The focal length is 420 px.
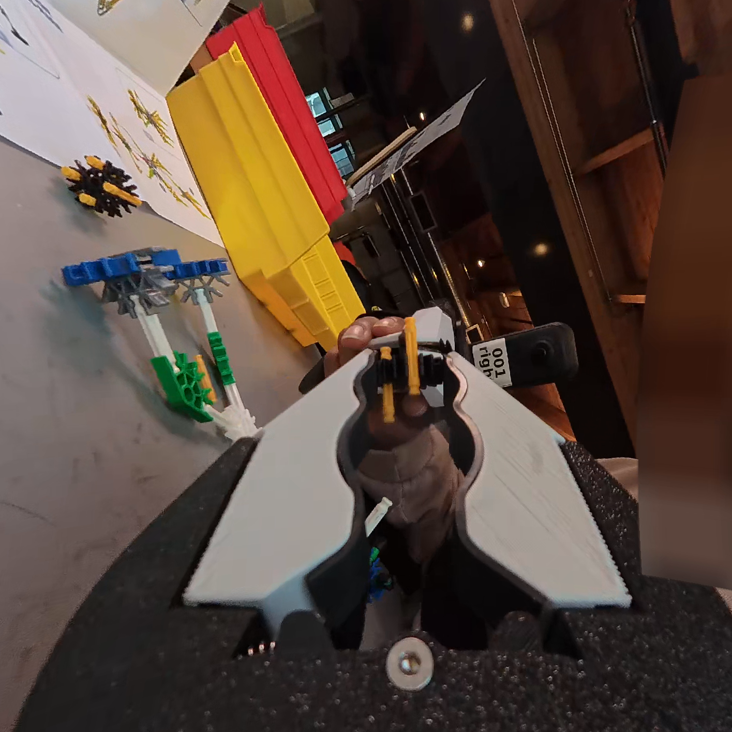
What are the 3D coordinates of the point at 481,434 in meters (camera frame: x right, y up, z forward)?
(0.028, -0.017, 0.093)

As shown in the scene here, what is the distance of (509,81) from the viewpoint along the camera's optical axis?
3809mm

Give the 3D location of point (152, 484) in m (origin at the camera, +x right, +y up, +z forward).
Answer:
(-0.072, -0.042, 0.152)

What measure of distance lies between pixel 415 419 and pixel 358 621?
13.8cm

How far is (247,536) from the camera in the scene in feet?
0.241

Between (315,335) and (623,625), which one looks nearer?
(623,625)

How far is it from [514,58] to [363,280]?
134.73 inches

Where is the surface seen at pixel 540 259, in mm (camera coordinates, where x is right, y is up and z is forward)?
(1796, 1044, 4112)

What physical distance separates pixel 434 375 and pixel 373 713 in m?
0.104

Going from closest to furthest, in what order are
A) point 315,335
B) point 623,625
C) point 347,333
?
point 623,625 → point 347,333 → point 315,335

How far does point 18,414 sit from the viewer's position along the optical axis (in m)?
0.119

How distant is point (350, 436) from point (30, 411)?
0.292 ft

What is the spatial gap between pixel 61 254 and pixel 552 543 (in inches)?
7.69

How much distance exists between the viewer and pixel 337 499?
79mm

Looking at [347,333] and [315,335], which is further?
[315,335]

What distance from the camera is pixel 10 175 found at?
0.174 meters

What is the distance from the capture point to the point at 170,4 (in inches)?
15.14

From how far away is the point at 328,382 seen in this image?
11.7cm

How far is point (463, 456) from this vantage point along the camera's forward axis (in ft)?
0.330

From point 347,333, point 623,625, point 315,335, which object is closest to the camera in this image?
point 623,625

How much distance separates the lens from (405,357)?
139 millimetres

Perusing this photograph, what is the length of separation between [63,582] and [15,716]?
0.090ft
